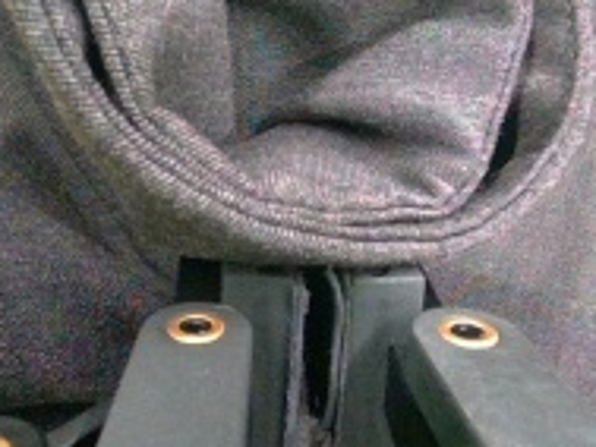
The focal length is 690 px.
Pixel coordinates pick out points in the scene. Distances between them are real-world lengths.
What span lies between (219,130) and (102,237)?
2.6 centimetres

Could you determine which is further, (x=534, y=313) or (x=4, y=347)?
(x=534, y=313)

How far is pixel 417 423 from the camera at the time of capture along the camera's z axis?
74 millimetres

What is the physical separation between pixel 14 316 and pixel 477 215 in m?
0.066

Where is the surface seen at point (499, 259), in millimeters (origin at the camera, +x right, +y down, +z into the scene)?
(38, 7, 136)

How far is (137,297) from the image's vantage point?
0.346 feet

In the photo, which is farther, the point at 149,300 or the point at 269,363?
the point at 149,300

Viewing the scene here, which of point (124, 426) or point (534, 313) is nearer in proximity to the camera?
point (124, 426)

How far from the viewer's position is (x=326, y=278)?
0.085 metres

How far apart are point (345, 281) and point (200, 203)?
0.020 metres

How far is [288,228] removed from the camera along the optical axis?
0.263 feet

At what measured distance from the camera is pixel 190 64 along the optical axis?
3.44 inches

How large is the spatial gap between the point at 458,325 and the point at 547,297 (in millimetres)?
75

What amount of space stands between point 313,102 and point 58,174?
4.1 cm

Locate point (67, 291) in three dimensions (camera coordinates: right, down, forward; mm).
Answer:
(-35, 10, 100)

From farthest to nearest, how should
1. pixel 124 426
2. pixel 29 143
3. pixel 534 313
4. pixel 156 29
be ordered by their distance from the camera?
1. pixel 534 313
2. pixel 29 143
3. pixel 156 29
4. pixel 124 426

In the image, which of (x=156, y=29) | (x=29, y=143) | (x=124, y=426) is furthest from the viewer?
(x=29, y=143)

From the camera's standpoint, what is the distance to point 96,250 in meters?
0.104

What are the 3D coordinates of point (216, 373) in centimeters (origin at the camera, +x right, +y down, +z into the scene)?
(-0.8, 1.4, 6.6)

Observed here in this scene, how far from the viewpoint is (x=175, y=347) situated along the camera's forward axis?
0.228 ft

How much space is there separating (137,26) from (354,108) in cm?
3.1

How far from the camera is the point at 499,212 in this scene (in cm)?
9.1

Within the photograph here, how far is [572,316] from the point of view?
144 mm
